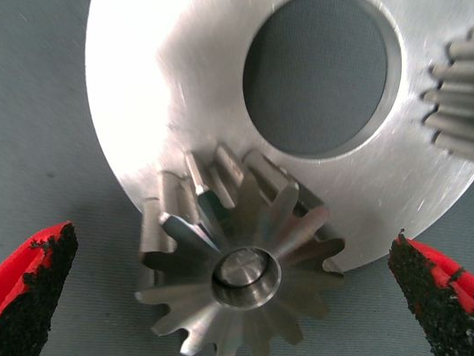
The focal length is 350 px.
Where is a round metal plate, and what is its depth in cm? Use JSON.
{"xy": [175, 19], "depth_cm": 9.2}
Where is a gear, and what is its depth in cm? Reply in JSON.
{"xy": [243, 273], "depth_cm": 8.7}
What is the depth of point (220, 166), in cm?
9.6
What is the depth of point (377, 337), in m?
0.146
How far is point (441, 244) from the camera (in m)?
0.135
